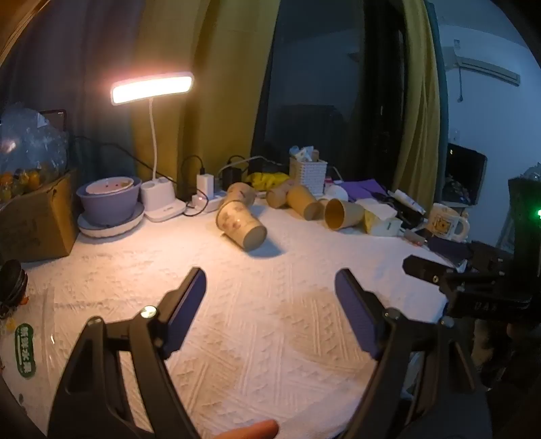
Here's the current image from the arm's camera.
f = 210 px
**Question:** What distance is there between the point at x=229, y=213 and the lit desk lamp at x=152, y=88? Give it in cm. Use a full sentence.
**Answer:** The vector from the point at x=229, y=213 to the lit desk lamp at x=152, y=88 has a length of 27.4 cm.

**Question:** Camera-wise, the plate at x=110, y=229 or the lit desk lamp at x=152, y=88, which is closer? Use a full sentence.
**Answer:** Measured from the camera, the closer of the plate at x=110, y=229 and the lit desk lamp at x=152, y=88 is the lit desk lamp.

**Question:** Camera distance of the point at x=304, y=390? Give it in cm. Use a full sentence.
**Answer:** Relative to the camera, the point at x=304, y=390 sits at a depth of 14.8 cm.

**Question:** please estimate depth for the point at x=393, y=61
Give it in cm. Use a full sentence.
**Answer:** The depth of the point at x=393, y=61 is 79.8 cm.

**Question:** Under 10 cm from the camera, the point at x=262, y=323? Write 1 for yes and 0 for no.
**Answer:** 0

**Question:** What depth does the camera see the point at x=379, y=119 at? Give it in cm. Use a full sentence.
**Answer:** The distance from the camera to the point at x=379, y=119 is 98.0 cm.

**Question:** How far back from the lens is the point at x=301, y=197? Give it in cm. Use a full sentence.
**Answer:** From where the picture was taken, the point at x=301, y=197 is about 51.3 cm away.

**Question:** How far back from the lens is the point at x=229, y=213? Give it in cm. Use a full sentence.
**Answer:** The distance from the camera to the point at x=229, y=213 is 37.0 cm.

